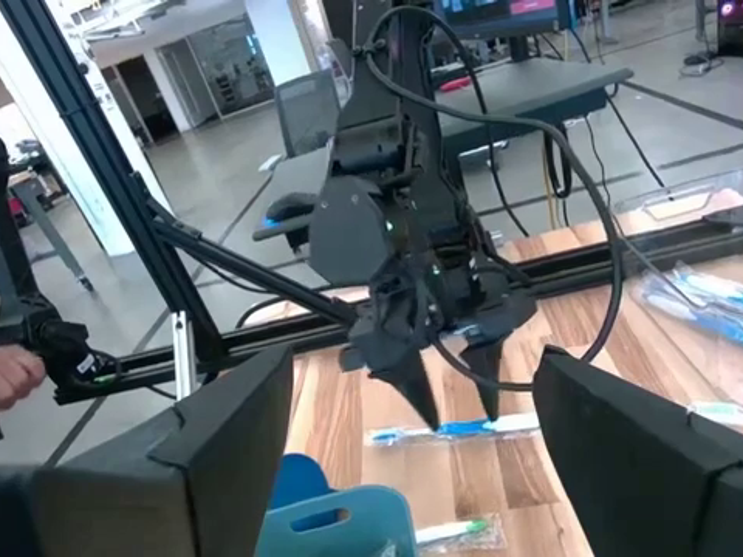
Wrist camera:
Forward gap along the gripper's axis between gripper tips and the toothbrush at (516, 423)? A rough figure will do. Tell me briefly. 31 centimetres forward.
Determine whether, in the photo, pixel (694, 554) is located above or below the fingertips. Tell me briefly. In the photo, pixel (694, 554) is below the fingertips.
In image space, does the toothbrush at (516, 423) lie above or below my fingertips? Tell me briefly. In the image, the toothbrush at (516, 423) is below the fingertips.
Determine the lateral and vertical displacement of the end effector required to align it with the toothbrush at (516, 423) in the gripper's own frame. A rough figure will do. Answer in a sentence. It's 13 centimetres to the right and 24 centimetres down.
